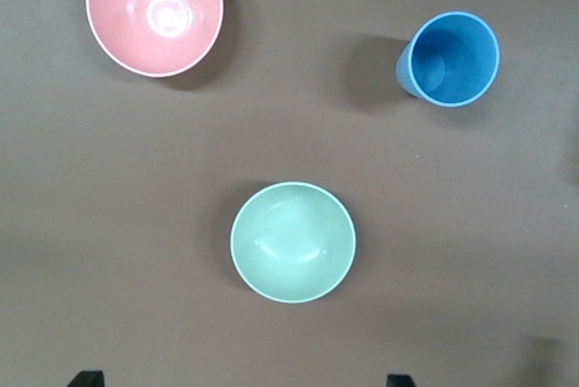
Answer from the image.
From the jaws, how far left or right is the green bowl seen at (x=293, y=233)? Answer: 1.2 inches right
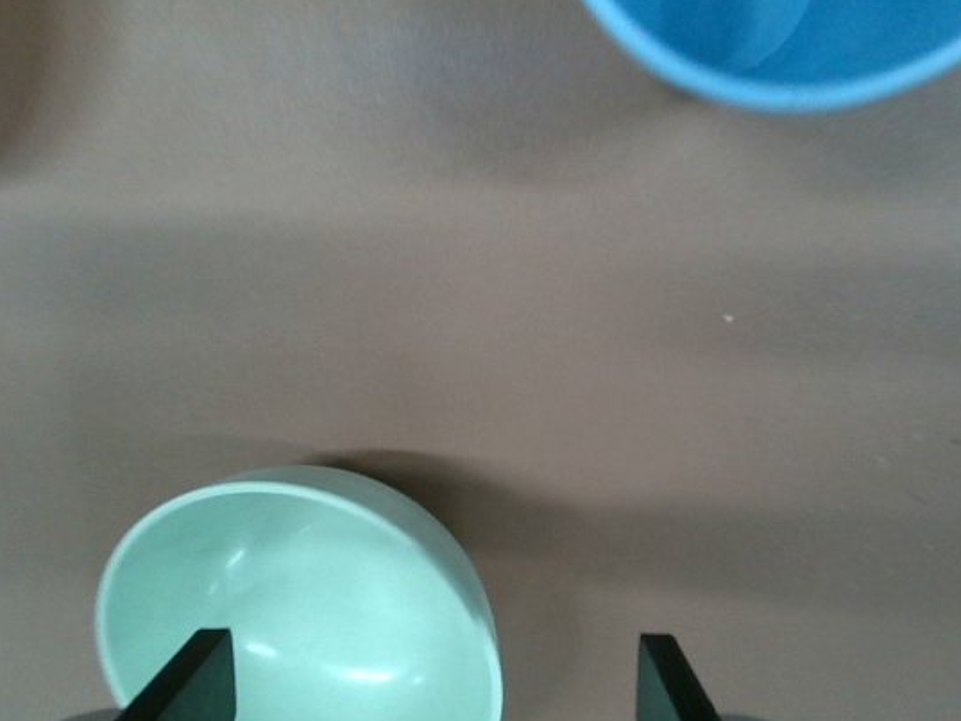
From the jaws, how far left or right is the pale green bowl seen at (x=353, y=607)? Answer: 1.6 inches left
